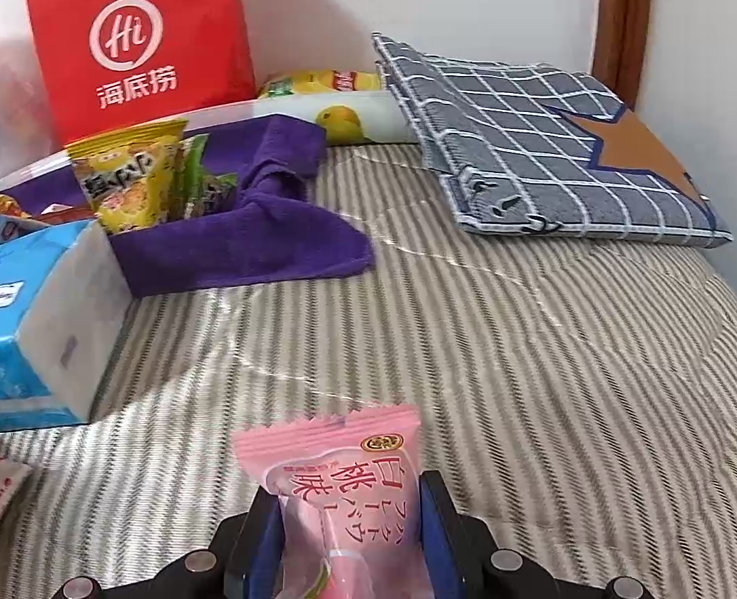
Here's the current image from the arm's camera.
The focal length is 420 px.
The striped bed cover at pixel (x=596, y=394) closer than the small pink peach candy packet at pixel (x=338, y=530)? True or false? -> false
I want to know how far the blue checked cloth at pixel (x=535, y=143) is from the camera. (in mm) No need to be exact. -> That's 301 millimetres.
The yellow snack bag at pixel (x=128, y=180) is how far from the camera? (in mm) No need to be exact. -> Its depth is about 192 millimetres.
Would you say the purple cloth at pixel (x=250, y=245) or the point at (x=247, y=488) is farther from the camera? -> The purple cloth at pixel (x=250, y=245) is deeper.
Given the point at (x=383, y=74) and the point at (x=609, y=466), return the one farther from the camera. -> The point at (x=383, y=74), by depth.
